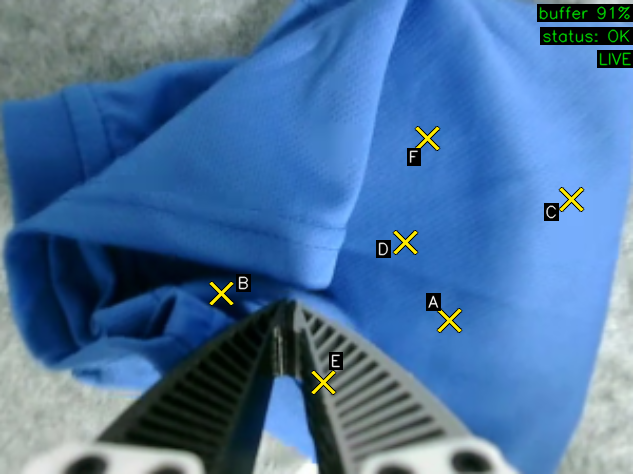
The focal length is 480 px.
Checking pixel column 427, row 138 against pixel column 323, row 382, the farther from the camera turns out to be pixel column 427, row 138.
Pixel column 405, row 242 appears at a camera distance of 6.0 inches.
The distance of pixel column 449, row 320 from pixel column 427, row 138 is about 2.3 inches.
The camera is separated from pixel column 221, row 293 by 5.4 inches.
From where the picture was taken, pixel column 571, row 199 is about 6.0 inches away.
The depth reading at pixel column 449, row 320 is 6.1 inches.
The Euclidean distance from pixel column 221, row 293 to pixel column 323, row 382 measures 2.2 inches.
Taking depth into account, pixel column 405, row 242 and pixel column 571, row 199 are 2.1 inches apart.
